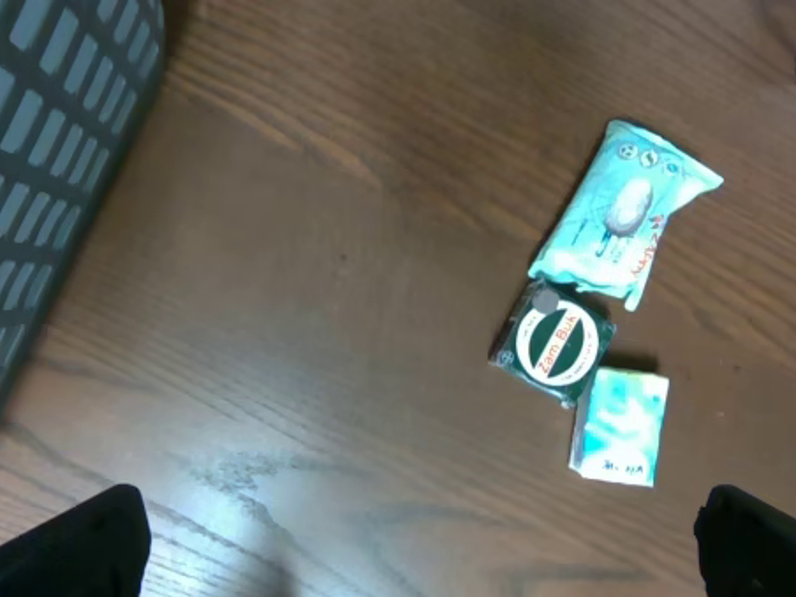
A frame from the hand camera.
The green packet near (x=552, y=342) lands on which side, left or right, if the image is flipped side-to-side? left
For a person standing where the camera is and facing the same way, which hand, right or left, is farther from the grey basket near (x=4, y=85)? right
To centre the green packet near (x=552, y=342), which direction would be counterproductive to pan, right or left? left
